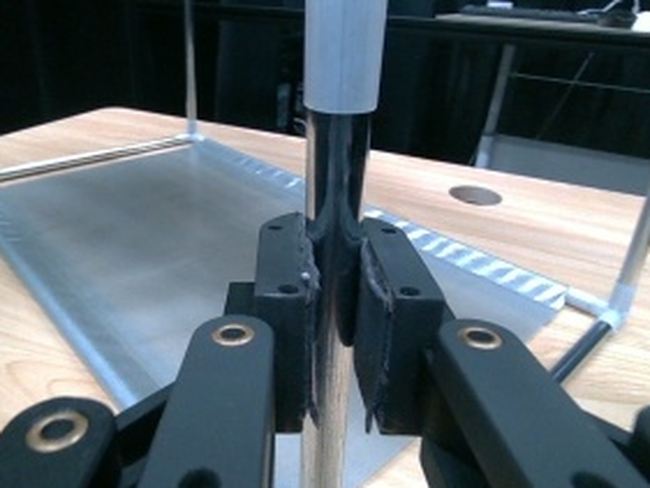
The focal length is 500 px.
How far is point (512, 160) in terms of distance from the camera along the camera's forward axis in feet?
5.586

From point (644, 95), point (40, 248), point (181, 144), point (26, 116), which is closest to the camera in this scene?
point (40, 248)

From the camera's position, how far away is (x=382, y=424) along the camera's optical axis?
83 millimetres

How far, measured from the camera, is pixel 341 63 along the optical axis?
80 mm

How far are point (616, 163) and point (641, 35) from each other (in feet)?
1.859

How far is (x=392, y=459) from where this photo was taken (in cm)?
22.2

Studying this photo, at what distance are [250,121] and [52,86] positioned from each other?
0.600m

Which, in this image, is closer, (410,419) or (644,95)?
(410,419)

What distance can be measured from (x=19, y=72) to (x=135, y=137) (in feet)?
3.010

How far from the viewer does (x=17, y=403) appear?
0.229 meters

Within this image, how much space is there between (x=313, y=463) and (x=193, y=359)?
52mm

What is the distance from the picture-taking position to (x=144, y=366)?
10.20 inches

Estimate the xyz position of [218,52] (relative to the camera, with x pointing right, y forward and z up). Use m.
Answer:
(-0.319, 1.473, 0.573)

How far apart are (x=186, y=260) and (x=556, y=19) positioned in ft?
4.302

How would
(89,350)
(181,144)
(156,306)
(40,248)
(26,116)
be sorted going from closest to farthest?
(89,350) < (156,306) < (40,248) < (181,144) < (26,116)

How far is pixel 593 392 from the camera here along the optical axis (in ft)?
0.885

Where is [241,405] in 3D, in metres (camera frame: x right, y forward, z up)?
(-0.010, 0.059, -0.019)

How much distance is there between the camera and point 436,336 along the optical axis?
77 millimetres

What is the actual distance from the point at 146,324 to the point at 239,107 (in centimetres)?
140.5

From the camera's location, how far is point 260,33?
1531mm

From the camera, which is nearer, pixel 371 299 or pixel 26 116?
pixel 371 299

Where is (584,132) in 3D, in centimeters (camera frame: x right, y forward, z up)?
(85.7, 173.6, 37.0)

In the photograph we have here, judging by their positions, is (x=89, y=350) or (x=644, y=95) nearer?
(x=89, y=350)
